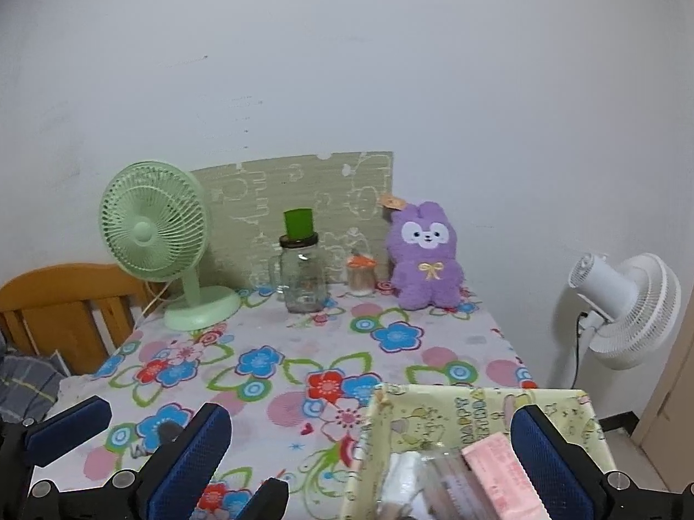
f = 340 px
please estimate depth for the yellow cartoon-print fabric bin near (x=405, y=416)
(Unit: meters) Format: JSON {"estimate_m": 0.292}
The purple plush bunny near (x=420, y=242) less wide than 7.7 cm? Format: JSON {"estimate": false}
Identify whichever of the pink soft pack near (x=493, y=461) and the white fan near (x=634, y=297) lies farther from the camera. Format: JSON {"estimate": "white fan"}
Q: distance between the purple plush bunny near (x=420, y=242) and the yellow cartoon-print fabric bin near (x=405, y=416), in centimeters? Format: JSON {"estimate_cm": 39.4}
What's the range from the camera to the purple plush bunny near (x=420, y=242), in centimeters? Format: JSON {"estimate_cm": 61.3}
